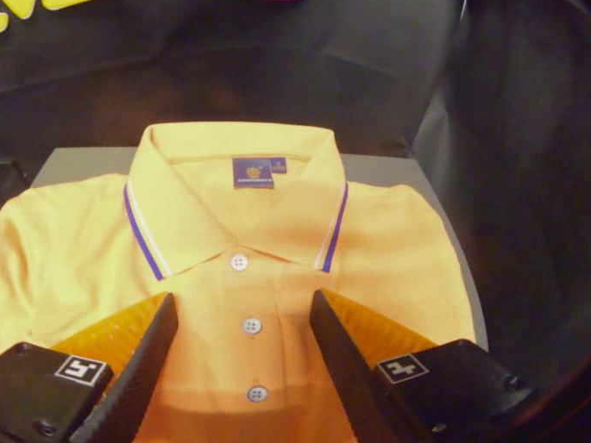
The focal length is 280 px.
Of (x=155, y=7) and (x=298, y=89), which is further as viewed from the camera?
(x=298, y=89)

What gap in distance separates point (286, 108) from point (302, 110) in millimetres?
35

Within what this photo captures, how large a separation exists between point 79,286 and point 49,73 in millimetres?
556

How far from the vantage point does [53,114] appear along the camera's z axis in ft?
1.308

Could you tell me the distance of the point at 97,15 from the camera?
9.60 inches

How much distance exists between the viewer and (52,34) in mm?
227

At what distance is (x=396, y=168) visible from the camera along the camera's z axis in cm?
23.1

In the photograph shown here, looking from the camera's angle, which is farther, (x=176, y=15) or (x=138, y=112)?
(x=138, y=112)

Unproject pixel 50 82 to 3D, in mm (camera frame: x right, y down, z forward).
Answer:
(-490, -317, 323)

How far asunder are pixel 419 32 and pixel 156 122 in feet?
1.982

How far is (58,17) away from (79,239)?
503 millimetres

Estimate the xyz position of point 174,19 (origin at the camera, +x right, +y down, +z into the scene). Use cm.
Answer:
(-19.0, -39.5, 31.5)

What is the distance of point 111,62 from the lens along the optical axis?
1.153 feet

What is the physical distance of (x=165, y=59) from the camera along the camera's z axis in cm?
38.9

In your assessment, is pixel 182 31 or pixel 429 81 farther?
pixel 429 81

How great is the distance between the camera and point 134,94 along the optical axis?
1.442 ft

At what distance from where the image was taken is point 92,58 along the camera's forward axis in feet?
1.062

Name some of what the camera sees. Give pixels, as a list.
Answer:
- folded yellow polo shirt [222,283]
